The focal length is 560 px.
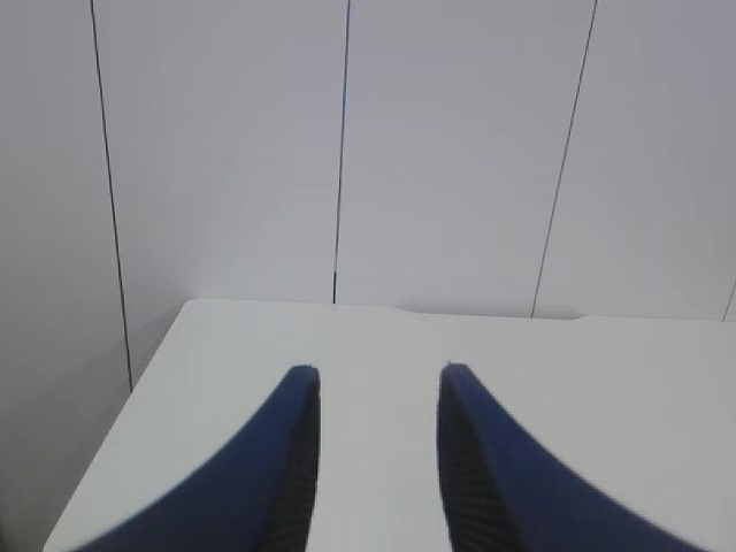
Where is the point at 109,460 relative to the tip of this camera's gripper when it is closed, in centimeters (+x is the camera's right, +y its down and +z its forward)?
(-30.3, 20.1, 54.3)

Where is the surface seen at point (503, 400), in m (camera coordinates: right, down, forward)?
(0.200, 0.213, 0.843)

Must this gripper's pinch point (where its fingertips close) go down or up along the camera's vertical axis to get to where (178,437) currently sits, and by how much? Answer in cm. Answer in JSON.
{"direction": "down", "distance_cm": 18.9}

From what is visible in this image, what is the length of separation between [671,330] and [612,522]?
1.194 meters

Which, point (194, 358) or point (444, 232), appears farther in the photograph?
point (444, 232)

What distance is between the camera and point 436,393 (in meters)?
0.846

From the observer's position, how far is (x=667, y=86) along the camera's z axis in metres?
0.968

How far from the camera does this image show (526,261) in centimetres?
109.0

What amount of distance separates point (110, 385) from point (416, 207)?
2.333 feet

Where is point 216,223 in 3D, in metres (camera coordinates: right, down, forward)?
(-0.274, -0.061, 1.023)

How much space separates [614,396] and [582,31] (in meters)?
0.583

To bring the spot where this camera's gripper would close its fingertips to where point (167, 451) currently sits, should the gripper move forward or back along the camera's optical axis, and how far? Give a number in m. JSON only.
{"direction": "forward", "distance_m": 0.564}

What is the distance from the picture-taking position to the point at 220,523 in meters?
0.066

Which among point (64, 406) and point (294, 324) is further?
point (64, 406)

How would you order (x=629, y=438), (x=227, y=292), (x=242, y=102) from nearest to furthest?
(x=629, y=438)
(x=242, y=102)
(x=227, y=292)

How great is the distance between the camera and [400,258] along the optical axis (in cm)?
107.2

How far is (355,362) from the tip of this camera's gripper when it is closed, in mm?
797

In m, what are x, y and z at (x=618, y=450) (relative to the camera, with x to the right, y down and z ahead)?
(0.334, 0.258, 0.763)

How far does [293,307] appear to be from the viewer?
1.072 m

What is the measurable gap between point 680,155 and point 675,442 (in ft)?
1.676

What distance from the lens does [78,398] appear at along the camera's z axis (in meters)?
1.157

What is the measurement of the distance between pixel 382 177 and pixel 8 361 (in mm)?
814

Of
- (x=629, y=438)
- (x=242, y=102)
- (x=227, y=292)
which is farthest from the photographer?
(x=227, y=292)

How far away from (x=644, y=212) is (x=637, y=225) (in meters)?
0.028

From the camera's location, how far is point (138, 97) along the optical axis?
92.3cm

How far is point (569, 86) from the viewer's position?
0.960 meters
